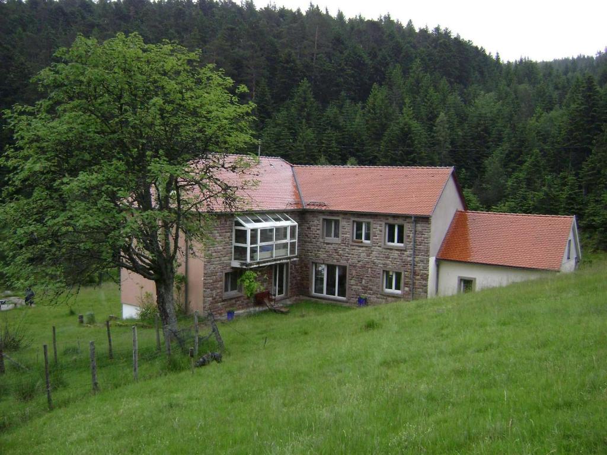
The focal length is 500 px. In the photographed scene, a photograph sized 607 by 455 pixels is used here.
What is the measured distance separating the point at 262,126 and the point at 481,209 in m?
27.4

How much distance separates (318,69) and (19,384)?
233ft

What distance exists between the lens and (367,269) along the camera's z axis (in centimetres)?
2567

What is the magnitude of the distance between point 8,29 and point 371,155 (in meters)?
48.8

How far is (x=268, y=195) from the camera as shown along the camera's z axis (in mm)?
26453

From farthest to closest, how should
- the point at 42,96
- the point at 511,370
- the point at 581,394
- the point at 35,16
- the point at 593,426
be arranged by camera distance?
1. the point at 35,16
2. the point at 42,96
3. the point at 511,370
4. the point at 581,394
5. the point at 593,426

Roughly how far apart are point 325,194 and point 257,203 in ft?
15.4

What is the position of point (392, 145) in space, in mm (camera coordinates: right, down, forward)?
(9946, -9214, 55594)

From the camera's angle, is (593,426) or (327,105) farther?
(327,105)

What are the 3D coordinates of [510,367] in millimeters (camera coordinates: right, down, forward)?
(3312, 2231, 7918)

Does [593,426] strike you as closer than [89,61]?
Yes

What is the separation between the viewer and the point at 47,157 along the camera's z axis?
14.3 m

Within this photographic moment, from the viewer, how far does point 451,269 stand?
24219mm

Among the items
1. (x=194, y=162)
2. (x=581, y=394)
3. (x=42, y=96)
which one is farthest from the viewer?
(x=42, y=96)

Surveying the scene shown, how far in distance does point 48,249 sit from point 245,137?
673 cm

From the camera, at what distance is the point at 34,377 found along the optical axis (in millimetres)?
14039

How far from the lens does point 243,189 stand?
17.9m

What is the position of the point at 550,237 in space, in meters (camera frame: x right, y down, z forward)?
(11.52, 0.46, 23.11)

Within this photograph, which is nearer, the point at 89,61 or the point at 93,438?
the point at 93,438

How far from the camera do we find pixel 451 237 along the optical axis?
25.0m

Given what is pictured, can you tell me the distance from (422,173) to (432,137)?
39.2 m

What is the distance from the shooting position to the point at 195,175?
16.9m

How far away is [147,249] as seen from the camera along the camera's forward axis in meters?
15.6
